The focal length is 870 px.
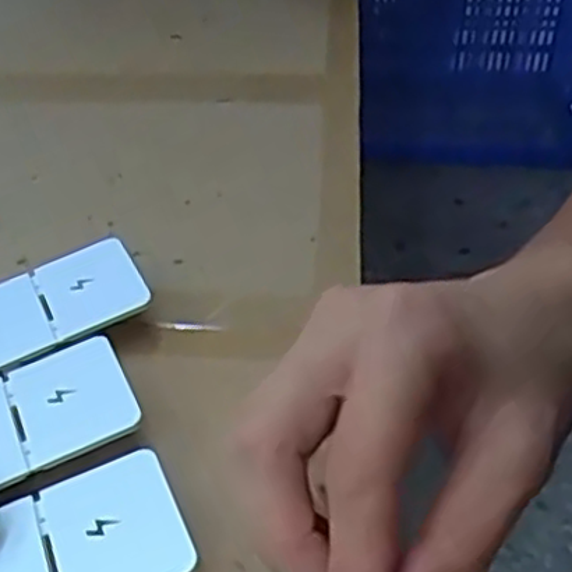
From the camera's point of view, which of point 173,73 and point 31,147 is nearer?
point 31,147

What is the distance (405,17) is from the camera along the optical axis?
1.85m

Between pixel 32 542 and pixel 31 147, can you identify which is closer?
pixel 32 542

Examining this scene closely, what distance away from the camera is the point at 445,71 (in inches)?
73.96

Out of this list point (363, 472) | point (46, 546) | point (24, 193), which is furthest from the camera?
point (24, 193)

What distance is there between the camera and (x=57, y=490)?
0.28 metres

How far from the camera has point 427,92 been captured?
73.52 inches

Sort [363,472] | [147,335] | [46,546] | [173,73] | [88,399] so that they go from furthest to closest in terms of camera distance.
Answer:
[173,73] → [147,335] → [88,399] → [46,546] → [363,472]

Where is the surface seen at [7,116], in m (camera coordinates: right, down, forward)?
(-0.174, -0.106, 0.531)

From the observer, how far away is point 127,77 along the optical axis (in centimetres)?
58.9

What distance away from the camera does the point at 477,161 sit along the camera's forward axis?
188.1cm

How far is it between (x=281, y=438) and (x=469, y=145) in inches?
68.28

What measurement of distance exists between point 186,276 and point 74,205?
86mm

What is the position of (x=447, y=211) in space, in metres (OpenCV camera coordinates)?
(0.313, -0.146, 1.782)

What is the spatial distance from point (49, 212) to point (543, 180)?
1575mm

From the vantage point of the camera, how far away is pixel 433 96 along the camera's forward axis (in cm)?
186.7

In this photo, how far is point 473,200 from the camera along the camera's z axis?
180.9 centimetres

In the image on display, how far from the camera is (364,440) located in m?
0.21

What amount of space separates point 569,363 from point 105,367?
162mm

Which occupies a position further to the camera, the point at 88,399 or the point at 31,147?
the point at 31,147

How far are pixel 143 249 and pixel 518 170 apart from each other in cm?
157.4

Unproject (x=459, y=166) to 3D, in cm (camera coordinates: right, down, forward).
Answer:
(34.9, -24.3, 185.0)

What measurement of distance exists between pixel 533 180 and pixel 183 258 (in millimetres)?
1559
